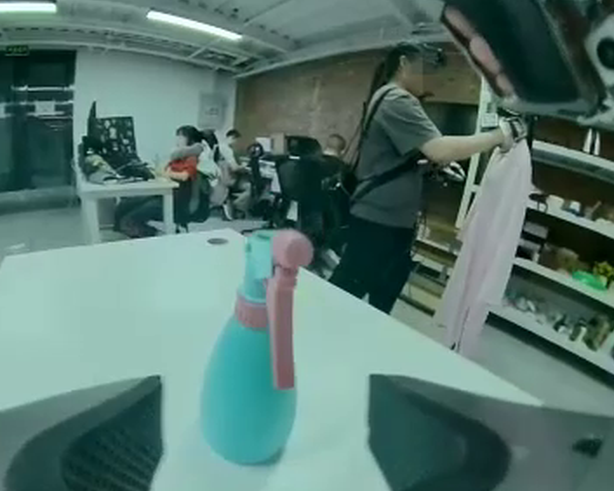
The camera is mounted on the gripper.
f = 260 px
Between the point at (293, 208) and the point at (303, 33), how far is it in m? No need to be exact. Answer in JSON.
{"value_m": 3.4}

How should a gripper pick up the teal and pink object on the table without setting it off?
Grip the body gently, avoiding the trigger.

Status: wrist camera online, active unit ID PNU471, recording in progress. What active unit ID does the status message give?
The active unit ID is PNU471.

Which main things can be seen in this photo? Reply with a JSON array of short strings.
["spray bottle", "white table", "standing person", "pale pink cloth", "shelves", "seated people", "desk", "ceiling lights"]

Using depth, how far is the point seen at (60, 312) from the point at (362, 20) in m? No need to be exact. Answer in JSON.
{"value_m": 4.3}

Depth reading at the point at (362, 20) in m? No need to be exact. Answer in JSON.
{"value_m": 3.0}

which one is more distant the point seen at (60, 312) or the point at (353, 98)
Answer in JSON.
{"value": "point at (353, 98)"}

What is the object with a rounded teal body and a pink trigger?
A spray bottle.

